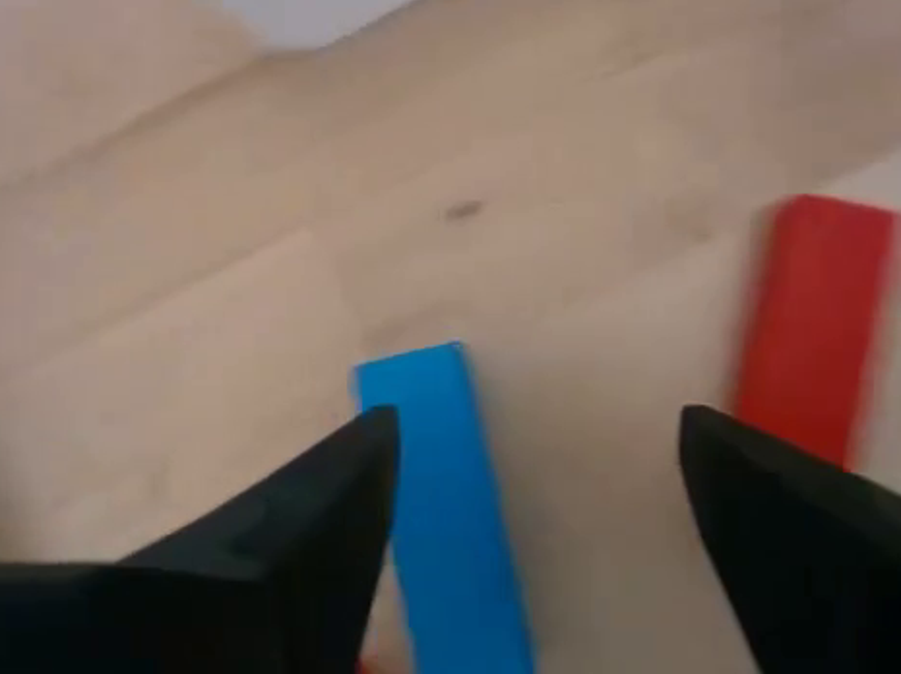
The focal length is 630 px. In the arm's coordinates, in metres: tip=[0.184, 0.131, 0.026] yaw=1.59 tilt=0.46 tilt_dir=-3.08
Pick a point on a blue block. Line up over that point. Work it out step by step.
Blue block: at (452, 545)
Going straight down, the gripper lands at: (523, 431)
Offset right in the image ≈ -0.015 m
Offset up in the image ≈ -0.024 m
Image right, in the arm's axes = (cos(yaw), sin(yaw)) = (cos(1.59), sin(1.59)) = (-0.019, 1.000)
Image up, in the arm's axes = (-sin(yaw), cos(yaw)) = (-1.000, -0.019)
Move = offset right × image right + offset up × image up = -0.015 × (-0.019, 1.000) + (-0.024) × (-1.000, -0.019) = (0.024, -0.015) m
Target = tip + move = (0.184, 0.131) + (0.024, -0.015) = (0.208, 0.116) m
Distance to move = √(0.024² + (-0.015)²) = 0.028 m
Lined up before moving (within 0.02 m)? 0.028 ≥ 0.02, so no
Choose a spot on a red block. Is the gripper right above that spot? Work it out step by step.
Red block: at (834, 239)
Going straight down, the gripper lands at: (523, 431)
Offset right in the image ≈ 0.065 m
Offset up in the image ≈ 0.040 m
Image right, in the arm's axes = (cos(yaw), sin(yaw)) = (cos(1.59), sin(1.59)) = (-0.019, 1.000)
Image up, in the arm's axes = (-sin(yaw), cos(yaw)) = (-1.000, -0.019)
Move = offset right × image right + offset up × image up = 0.065 × (-0.019, 1.000) + 0.040 × (-1.000, -0.019) = (-0.041, 0.064) m
Target = tip + move = (0.184, 0.131) + (-0.041, 0.064) = (0.143, 0.195) m
Distance to move = √((-0.041)² + 0.064²) = 0.076 m
Lined up (within 0.02 m)? 0.076 ≥ 0.02, so no
